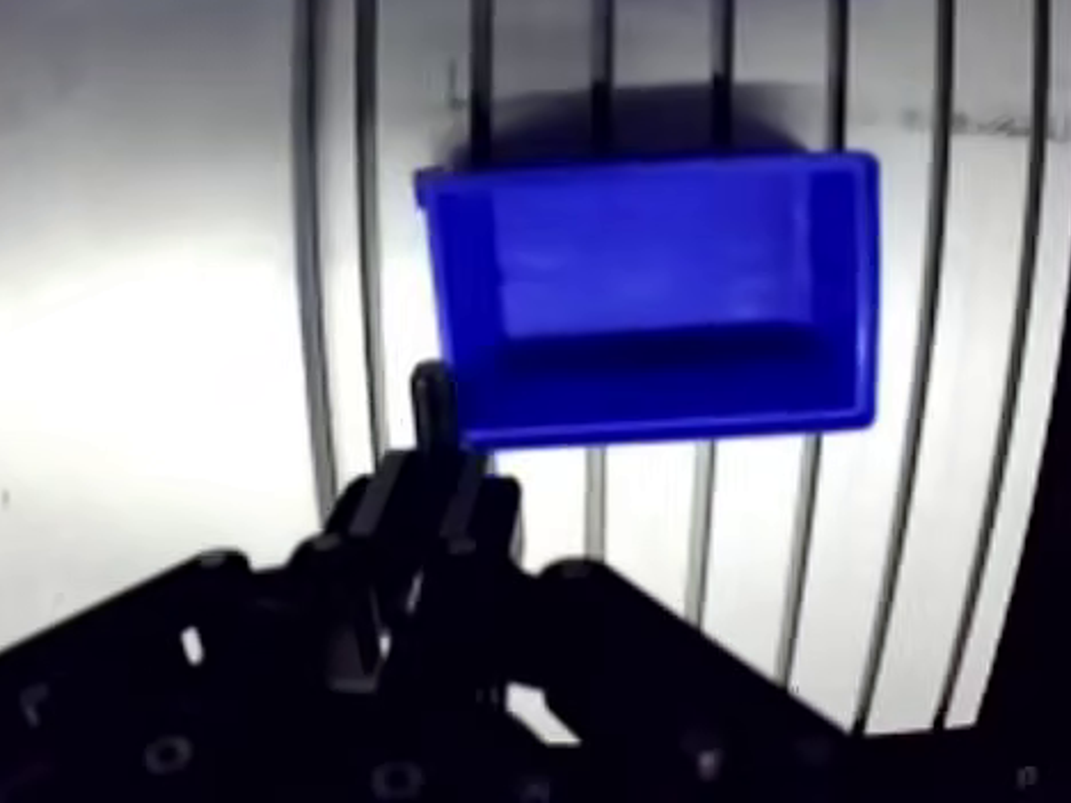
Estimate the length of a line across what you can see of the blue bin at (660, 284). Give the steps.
Physical size ~ 16.8 cm
Edge pixels: (439, 311), (878, 290)
Apparent size = sqrt((878 - 439)**2 + (311 - 290)**2) = 440 px
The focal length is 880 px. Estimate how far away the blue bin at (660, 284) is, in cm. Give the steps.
Depth = focal length * physical size / apparent size = 880 * 16.8 / 440 = 33.6 cm
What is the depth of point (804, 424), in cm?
31.9
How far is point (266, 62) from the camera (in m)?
0.333
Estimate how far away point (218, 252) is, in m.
0.357
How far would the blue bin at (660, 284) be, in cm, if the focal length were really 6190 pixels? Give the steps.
Depth = focal length * physical size / apparent size = 6190 * 16.8 / 440 = 236.3 cm
